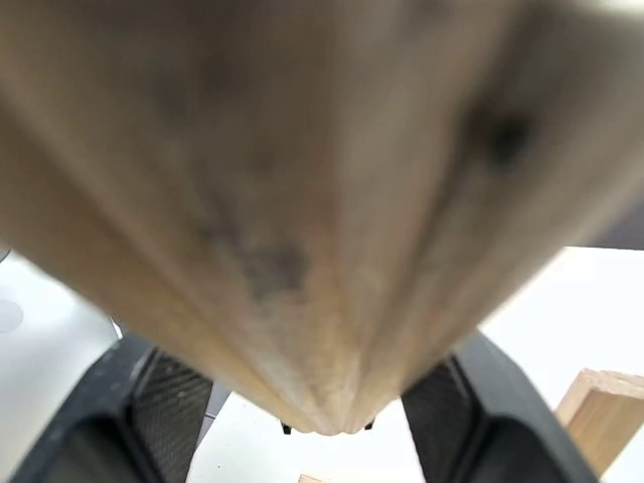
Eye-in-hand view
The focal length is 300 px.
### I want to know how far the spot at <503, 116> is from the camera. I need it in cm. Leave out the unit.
6.4

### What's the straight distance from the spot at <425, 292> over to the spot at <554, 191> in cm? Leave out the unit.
3.7

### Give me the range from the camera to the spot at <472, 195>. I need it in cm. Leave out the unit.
6.1

